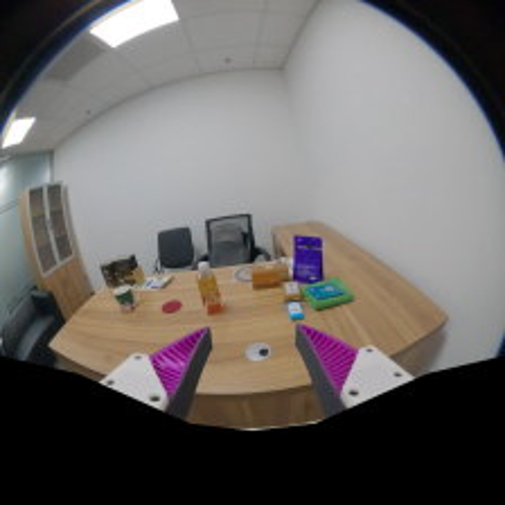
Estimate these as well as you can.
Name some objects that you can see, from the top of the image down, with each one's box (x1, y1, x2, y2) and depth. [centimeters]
black office chair: [201, 214, 271, 266]; 156.9 cm
black office chair: [153, 228, 196, 273]; 184.1 cm
purple pouch: [293, 234, 322, 284]; 74.1 cm
orange drink bottle: [196, 262, 223, 316]; 63.9 cm
brown box: [250, 264, 291, 289]; 77.2 cm
green plastic package: [302, 277, 354, 311]; 61.5 cm
blue packet: [307, 282, 345, 300]; 65.9 cm
brown box: [282, 282, 302, 302]; 69.8 cm
green paper cup: [113, 286, 138, 313]; 67.6 cm
red round coaster: [162, 300, 183, 313]; 71.6 cm
blue small box: [286, 302, 304, 320]; 60.1 cm

